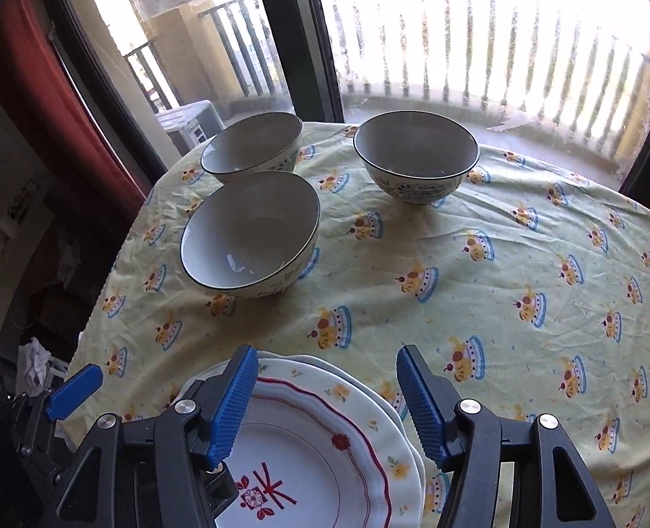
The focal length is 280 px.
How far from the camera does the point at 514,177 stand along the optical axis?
0.295 meters

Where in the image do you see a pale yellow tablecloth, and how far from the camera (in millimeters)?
(490, 286), 233 millimeters

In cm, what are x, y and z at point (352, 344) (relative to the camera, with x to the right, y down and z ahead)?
(2.3, 6.6, 22.8)

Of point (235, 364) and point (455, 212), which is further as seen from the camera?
point (455, 212)

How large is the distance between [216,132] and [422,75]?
1323 mm

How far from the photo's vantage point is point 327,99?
542 millimetres

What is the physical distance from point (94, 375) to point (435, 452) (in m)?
0.226

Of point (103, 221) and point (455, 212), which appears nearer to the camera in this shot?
point (455, 212)

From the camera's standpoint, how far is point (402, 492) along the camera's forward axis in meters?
0.128

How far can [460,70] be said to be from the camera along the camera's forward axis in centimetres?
41.4

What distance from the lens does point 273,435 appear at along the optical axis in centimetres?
17.4

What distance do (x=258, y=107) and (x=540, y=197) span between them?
236.9 cm

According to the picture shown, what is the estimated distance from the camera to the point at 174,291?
29.3 cm

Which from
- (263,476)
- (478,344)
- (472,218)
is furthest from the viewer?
(472,218)

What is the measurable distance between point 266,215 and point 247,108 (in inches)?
93.50

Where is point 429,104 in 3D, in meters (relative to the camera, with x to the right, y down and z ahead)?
(0.221, -0.342, 0.507)

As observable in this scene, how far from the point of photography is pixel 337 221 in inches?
11.84

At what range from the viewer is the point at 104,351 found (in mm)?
263
